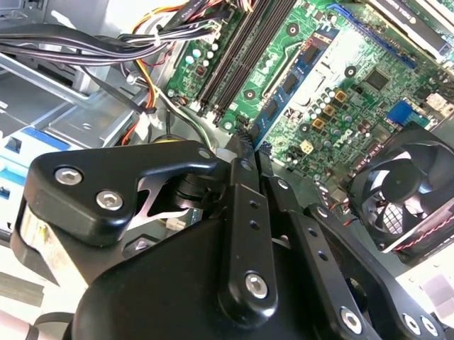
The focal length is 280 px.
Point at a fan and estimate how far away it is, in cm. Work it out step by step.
Location: (404, 197)
Edge pixels: (362, 222), (446, 146)
Span in pixels = √((446 − 362)² + (222 − 146)²) = 113 px
Actual span ≈ 9.2 cm
Depth = focal length × actual span / span in pixels = 280 × 9.2 / 113 = 22.8 cm
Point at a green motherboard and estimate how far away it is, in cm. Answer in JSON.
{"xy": [354, 107], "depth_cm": 30.7}
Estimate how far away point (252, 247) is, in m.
0.07
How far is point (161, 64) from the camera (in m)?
0.29
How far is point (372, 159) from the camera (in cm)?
28.4
